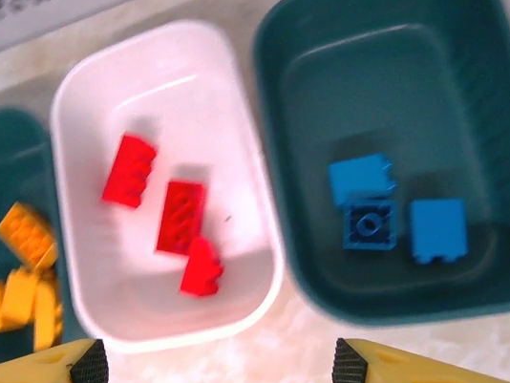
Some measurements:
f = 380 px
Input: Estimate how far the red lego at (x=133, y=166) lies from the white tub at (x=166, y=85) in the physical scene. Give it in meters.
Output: 0.089 meters or so.
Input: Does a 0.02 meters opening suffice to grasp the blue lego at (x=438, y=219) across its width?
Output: No
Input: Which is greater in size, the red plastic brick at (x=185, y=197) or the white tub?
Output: the white tub
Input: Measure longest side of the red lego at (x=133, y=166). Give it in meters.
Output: About 0.059 meters.
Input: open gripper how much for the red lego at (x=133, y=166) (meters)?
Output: I'd estimate 0.032 meters.
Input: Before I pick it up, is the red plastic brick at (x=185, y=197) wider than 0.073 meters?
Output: No
